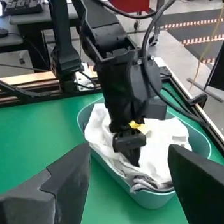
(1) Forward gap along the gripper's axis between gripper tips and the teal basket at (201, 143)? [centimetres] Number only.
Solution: 28.6
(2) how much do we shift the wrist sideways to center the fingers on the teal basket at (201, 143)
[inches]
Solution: 7.0 right
